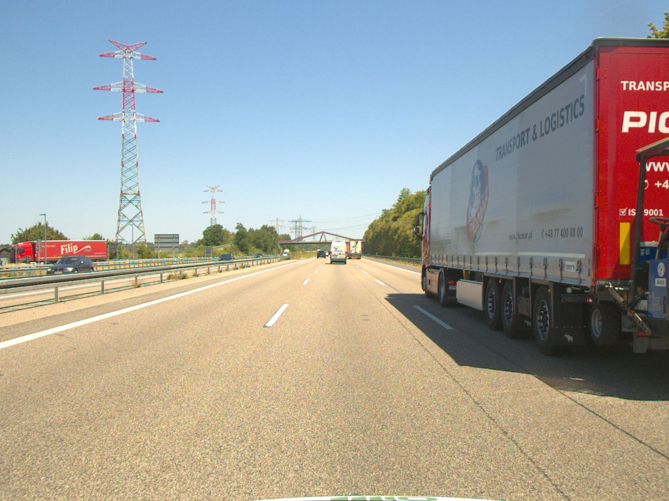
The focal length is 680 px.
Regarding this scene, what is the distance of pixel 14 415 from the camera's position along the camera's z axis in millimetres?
6320

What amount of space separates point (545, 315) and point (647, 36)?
457 cm

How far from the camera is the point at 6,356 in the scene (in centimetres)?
978

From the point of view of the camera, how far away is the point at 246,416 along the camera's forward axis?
20.9 ft

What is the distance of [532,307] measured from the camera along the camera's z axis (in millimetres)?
11097

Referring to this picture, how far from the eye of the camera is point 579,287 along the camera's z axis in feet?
28.8

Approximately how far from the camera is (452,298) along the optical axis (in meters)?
18.1

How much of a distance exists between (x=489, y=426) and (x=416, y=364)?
10.9 ft

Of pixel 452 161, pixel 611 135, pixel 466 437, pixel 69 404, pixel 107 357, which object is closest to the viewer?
pixel 466 437

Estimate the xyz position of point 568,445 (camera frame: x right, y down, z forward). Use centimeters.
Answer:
(190, 151, 544)

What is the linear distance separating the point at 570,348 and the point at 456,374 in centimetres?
192

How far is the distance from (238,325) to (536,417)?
8.75m

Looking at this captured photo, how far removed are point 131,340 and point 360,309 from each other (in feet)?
25.1

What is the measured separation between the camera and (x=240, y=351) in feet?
34.1

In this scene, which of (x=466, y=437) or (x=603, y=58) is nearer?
(x=466, y=437)

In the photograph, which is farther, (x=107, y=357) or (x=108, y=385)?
(x=107, y=357)

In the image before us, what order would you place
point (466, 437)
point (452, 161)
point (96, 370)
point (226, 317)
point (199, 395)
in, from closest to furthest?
1. point (466, 437)
2. point (199, 395)
3. point (96, 370)
4. point (226, 317)
5. point (452, 161)

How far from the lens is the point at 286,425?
19.7ft

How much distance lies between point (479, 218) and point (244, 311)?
21.0 ft

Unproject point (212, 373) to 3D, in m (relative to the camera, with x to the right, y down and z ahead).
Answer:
(-1.54, 1.48, 8.57)

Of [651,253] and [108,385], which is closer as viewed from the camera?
[651,253]

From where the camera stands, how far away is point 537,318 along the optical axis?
10.8 meters

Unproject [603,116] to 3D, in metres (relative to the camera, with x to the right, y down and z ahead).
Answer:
(3.23, -1.54, 8.04)
